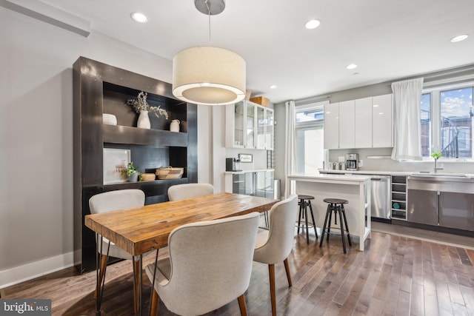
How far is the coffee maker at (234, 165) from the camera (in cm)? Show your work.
Edge pixels: (225, 164), (240, 164)
Actual size ≈ 28.7 cm
Size in pixels = 240 - 225 = 15 px
Focal length ≈ 220 px
Distance from the camera = focal length · actual size / size in pixels = 220 · 28.7 / 15 = 420.9 cm
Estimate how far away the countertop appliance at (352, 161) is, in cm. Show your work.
Edge pixels: (352, 153), (352, 170)
Actual size ≈ 35.6 cm
Size in pixels = 170 - 153 = 17 px
Distance from the camera = focal length · actual size / size in pixels = 220 · 35.6 / 17 = 460.7 cm
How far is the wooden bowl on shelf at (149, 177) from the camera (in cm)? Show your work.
Edge pixels: (140, 177), (155, 177)
Actual size ≈ 20.9 cm
Size in pixels = 155 - 140 = 15 px
Distance from the camera = focal length · actual size / size in pixels = 220 · 20.9 / 15 = 306.5 cm
